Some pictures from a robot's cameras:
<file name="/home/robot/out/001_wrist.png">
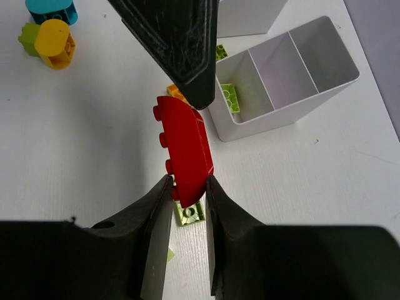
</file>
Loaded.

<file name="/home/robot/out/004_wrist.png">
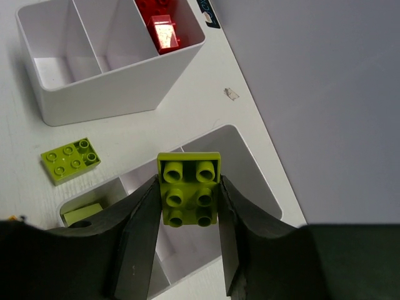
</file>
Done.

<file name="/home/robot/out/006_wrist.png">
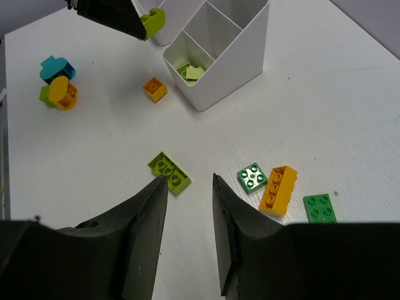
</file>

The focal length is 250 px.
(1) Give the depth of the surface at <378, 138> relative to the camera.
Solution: Close to 0.352 m.
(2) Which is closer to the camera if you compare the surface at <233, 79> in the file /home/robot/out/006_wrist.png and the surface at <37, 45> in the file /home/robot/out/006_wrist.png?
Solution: Going with the surface at <233, 79> in the file /home/robot/out/006_wrist.png.
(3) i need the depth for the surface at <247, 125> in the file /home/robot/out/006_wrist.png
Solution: Estimated at 0.400 m.
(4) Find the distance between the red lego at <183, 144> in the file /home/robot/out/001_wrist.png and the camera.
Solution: About 0.134 m.
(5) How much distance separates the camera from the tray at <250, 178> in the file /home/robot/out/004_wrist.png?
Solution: I'd estimate 0.219 m.
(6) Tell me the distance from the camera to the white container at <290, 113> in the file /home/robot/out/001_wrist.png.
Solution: Looks like 0.336 m.
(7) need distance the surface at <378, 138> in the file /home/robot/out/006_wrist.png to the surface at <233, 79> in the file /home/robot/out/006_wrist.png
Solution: I get 0.233 m.
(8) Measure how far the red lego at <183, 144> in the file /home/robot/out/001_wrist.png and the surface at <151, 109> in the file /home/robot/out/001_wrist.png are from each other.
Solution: Best guess: 0.252 m.
